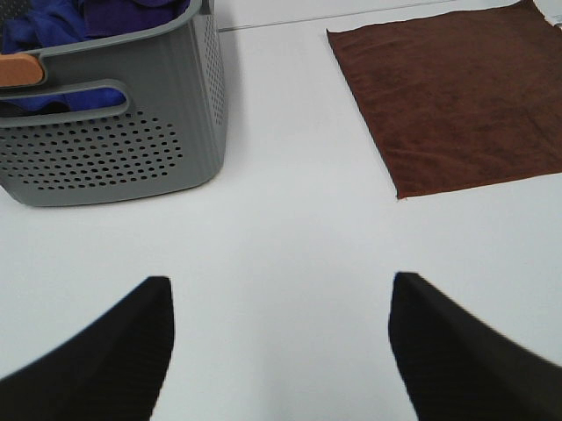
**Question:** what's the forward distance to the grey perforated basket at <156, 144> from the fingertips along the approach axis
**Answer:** approx. 29.7 centimeters

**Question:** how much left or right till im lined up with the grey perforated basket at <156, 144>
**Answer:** left by 11.1 centimeters

